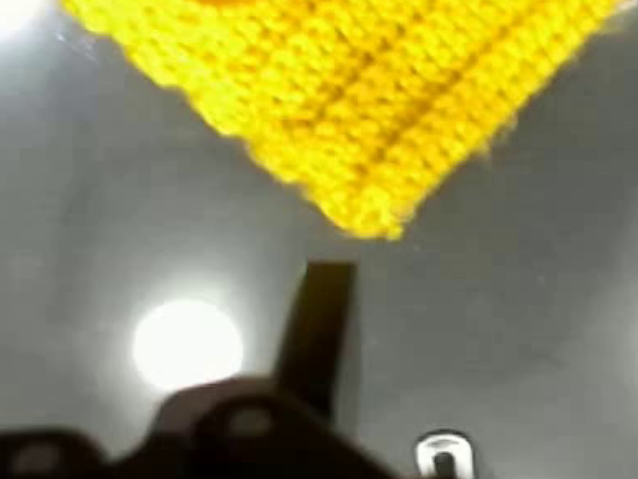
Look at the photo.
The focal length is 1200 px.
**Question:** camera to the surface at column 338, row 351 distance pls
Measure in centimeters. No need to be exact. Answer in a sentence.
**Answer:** The depth of the surface at column 338, row 351 is 13 cm.

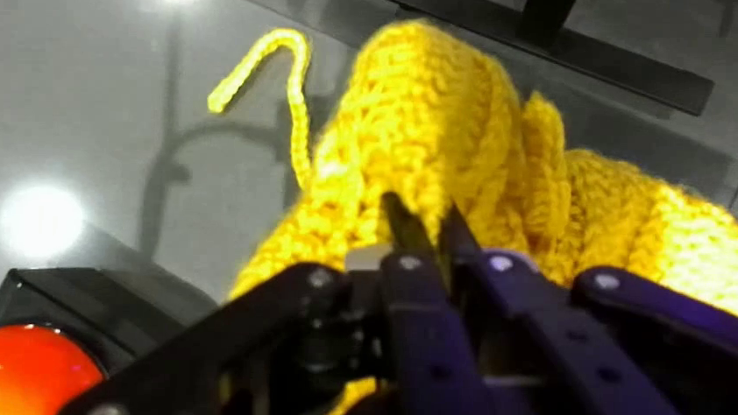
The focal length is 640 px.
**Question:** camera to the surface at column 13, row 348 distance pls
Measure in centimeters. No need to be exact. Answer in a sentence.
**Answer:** The depth of the surface at column 13, row 348 is 24 cm.

